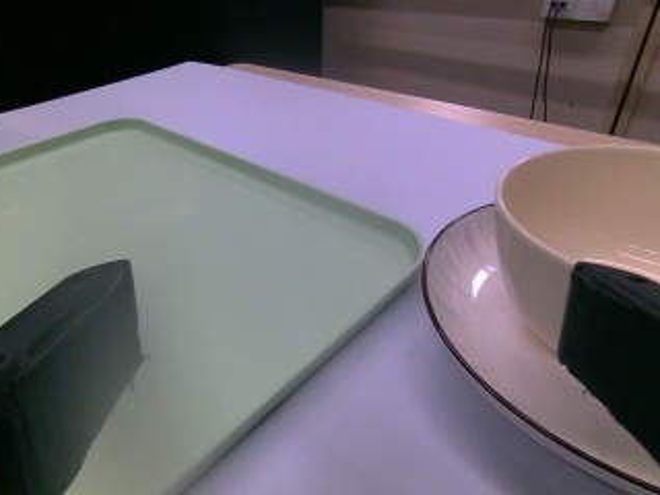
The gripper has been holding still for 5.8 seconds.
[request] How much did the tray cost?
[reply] I can't tell the tray's price from a photo.
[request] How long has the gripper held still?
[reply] 5.8 seconds
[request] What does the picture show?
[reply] A pale green tray lies on a white table beside a cream bowl resting on a dark-rimmed plate, with two dark gripper fingers in the foreground.
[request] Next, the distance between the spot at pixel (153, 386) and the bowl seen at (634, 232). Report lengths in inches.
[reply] About 9.7 inches
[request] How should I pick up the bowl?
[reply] Grip its rim gently and lift it straight up so the plate beneath isn't disturbed.
